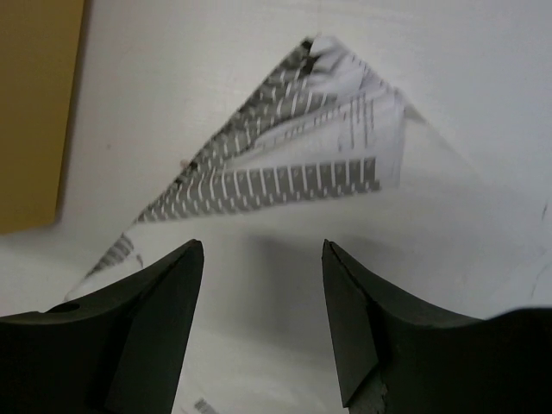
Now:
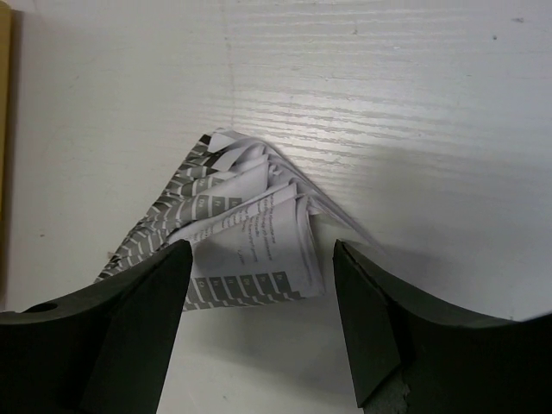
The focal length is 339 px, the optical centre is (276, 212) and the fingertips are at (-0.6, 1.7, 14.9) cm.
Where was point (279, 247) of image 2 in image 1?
[376, 133]
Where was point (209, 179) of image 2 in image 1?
[303, 82]
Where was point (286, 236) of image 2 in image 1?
[385, 123]
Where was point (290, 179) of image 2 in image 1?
[382, 80]
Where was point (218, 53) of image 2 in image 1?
out of view
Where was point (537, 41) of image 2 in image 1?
out of view
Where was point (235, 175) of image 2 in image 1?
[332, 76]
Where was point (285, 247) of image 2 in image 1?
[381, 133]
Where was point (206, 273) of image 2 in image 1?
[304, 161]
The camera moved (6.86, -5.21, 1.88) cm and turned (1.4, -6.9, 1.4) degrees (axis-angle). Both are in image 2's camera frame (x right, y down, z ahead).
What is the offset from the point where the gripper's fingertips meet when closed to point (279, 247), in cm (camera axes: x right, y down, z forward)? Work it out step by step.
In image 1: (376, 133)
Lens distortion: small
Corrected for the turn = (376, 133) rotated by (-1.4, 6.9, -1.4) degrees = (420, 135)
Disparity in x = 420 − 279 = 141 px
Pixels from centre = 420 − 276 = 144 px
Depth = (focal length × move right − pixels from centre × move ahead) / disparity = (339 × 6.86 − 144 × 1.88) / 141 = (2325.54 − 270.72) / 141 = 2054.82 / 141 = 14.6 cm
Right of the camera = (x − centre x) × depth / focal length = (279 − 276) × 14.6 / 339 = 0.1 cm
Down from the camera = (y − centre y) × depth / focal length = (247 − 212) × 14.6 / 339 = 1.5 cm
Offset = (right, down, depth) − fingertips = (0.1, 1.5, 14.6) − (-0.6, 1.7, 14.9) = (0.7, -0.2, -0.3) cm
Would the fingertips close on that exact spot? yes
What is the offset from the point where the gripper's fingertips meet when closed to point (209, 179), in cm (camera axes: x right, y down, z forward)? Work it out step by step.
In image 1: (303, 82)
Lens distortion: small
Corrected for the turn = (303, 82) rotated by (-1.4, 6.9, -1.4) degrees = (341, 88)
Disparity in x = 341 − 209 = 132 px
Pixels from centre = 341 − 276 = 65 px
Depth = (focal length × move right − pixels from centre × move ahead) / disparity = (339 × 6.86 − 65 × 1.88) / 132 = (2325.54 − 122.2) / 132 = 2203.34 / 132 = 16.7 cm
Right of the camera = (x − centre x) × depth / focal length = (209 − 276) × 16.7 / 339 = -3.3 cm
Down from the camera = (y − centre y) × depth / focal length = (179 − 212) × 16.7 / 339 = -1.6 cm
Offset = (right, down, depth) − fingertips = (-3.3, -1.6, 16.7) − (-0.6, 1.7, 14.9) = (-2.7, -3.3, 1.8) cm
Would the fingertips close on that exact spot? no
